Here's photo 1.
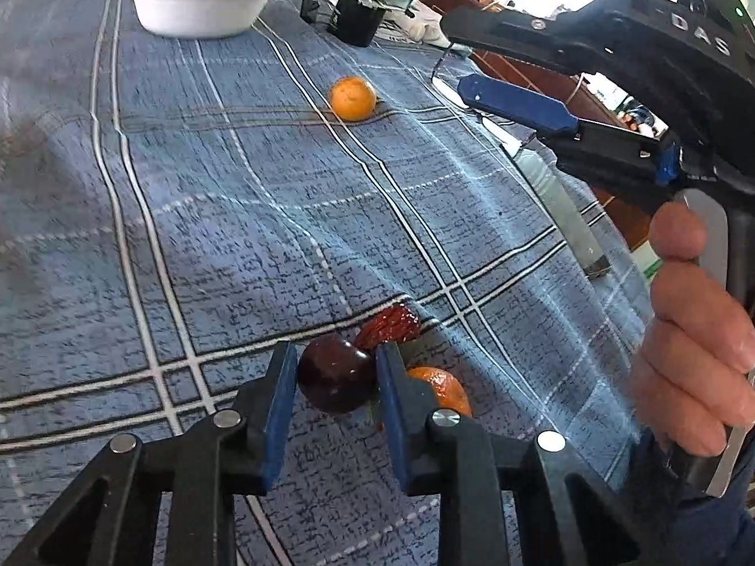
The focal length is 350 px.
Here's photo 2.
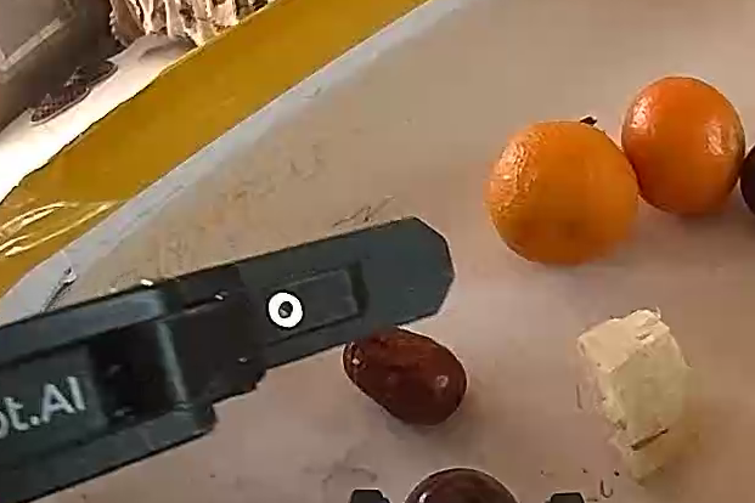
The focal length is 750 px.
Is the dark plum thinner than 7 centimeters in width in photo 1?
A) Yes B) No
A
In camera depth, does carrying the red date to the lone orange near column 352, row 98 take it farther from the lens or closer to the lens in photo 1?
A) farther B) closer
A
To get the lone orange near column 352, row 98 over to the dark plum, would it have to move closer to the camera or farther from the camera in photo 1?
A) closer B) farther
A
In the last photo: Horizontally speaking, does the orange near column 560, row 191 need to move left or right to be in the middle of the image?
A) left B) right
A
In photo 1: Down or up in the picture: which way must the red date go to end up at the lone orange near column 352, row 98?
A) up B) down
A
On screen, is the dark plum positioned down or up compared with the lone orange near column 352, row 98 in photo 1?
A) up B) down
B
